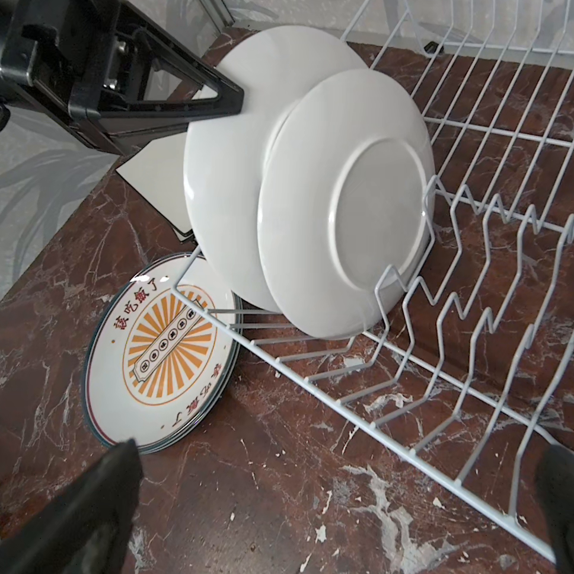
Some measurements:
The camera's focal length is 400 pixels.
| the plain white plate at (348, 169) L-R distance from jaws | right by 1.5 centimetres |
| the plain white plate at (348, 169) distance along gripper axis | 21.7 centimetres |
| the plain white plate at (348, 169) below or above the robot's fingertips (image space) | above |
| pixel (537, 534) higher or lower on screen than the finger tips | lower |
